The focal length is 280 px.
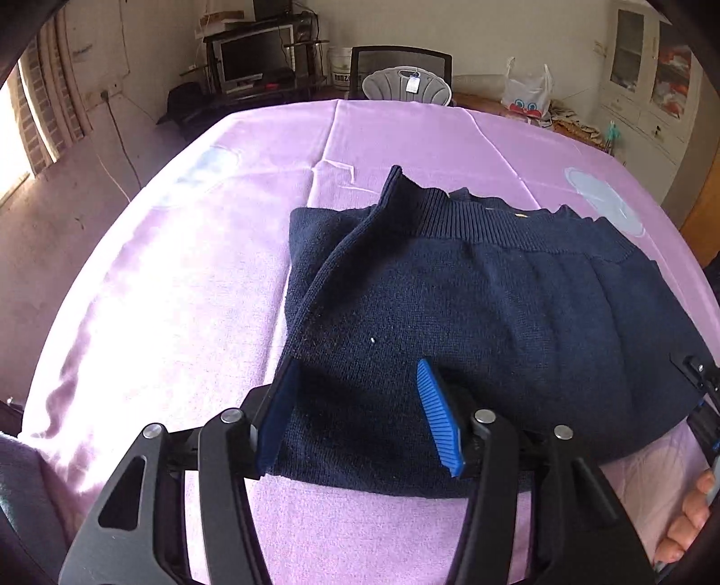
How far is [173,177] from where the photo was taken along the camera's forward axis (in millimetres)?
293

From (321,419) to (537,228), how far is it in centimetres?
21.4

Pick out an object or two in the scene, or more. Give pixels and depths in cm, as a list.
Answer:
- pink tablecloth [189,279]: 19.1 cm

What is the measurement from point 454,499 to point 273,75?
144.4cm

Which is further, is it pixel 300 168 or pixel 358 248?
pixel 300 168

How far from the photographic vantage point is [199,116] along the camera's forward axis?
949 mm

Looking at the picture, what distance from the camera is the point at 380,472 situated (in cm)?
10.2

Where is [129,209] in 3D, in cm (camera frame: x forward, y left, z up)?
(25.3, 29.2, 11.0)

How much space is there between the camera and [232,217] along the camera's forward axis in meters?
0.235

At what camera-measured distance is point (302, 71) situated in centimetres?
106.5

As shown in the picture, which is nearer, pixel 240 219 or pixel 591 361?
pixel 591 361

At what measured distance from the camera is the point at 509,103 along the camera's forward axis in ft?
3.346

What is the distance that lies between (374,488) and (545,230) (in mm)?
224

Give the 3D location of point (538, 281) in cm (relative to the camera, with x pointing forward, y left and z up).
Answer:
(14.9, -11.4, 0.9)

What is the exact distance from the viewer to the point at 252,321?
0.551ft

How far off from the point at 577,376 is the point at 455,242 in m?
0.116

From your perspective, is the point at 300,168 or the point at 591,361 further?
the point at 300,168

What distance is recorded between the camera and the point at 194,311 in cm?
17.3
